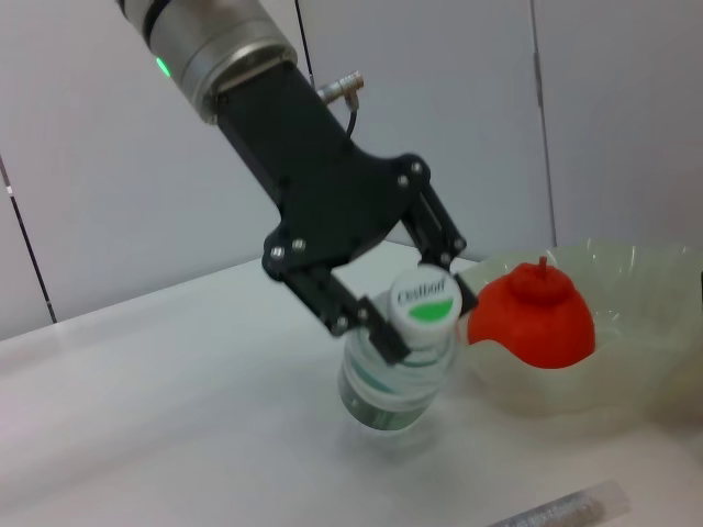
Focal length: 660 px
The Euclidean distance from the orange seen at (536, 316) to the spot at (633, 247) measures 0.130 m.
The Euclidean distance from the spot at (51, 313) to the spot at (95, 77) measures 0.292 m.
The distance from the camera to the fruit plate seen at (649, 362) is 0.383 m.
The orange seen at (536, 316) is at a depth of 0.453 m.
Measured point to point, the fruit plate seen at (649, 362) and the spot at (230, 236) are 0.636 m apart.
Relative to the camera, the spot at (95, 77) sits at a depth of 0.797 m.
